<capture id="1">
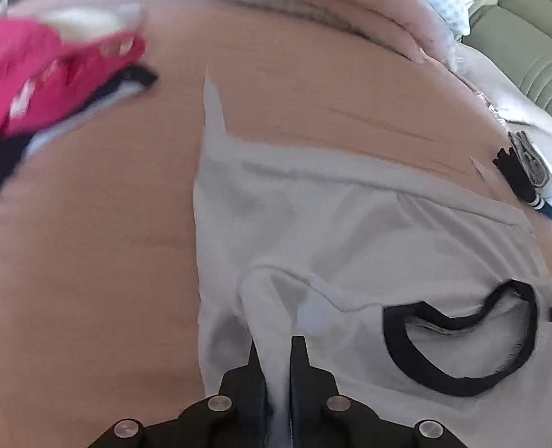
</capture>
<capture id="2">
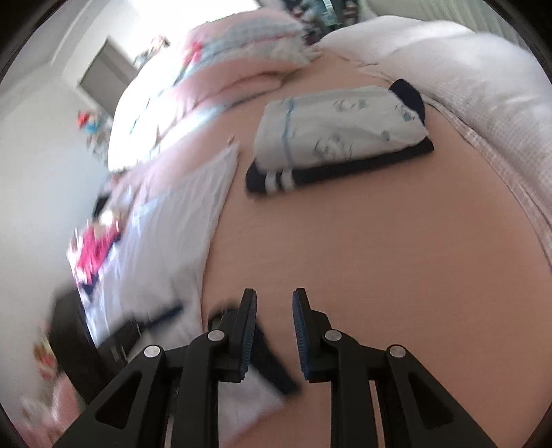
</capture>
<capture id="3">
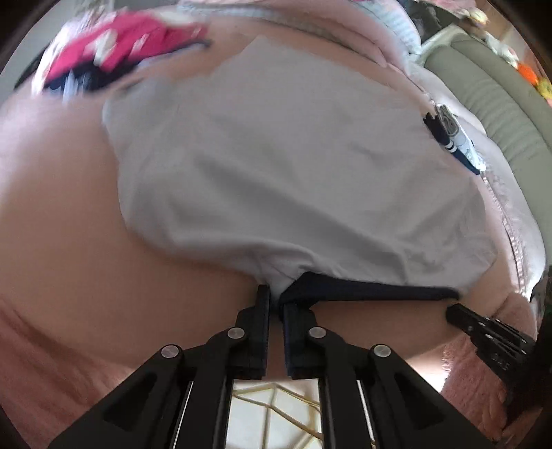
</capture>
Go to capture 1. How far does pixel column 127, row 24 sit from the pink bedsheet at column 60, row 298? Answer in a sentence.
The real-world distance between the pink bedsheet at column 60, row 298 and pixel column 127, row 24 is approximately 37.8 cm.
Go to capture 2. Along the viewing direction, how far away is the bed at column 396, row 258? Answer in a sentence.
From where the picture was taken, the bed at column 396, row 258 is about 14.9 cm away.
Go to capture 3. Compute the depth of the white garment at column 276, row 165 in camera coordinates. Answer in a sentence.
The white garment at column 276, row 165 has a depth from the camera of 17.0 cm.
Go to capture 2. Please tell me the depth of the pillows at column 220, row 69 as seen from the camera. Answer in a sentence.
From where the picture was taken, the pillows at column 220, row 69 is about 47.6 cm away.
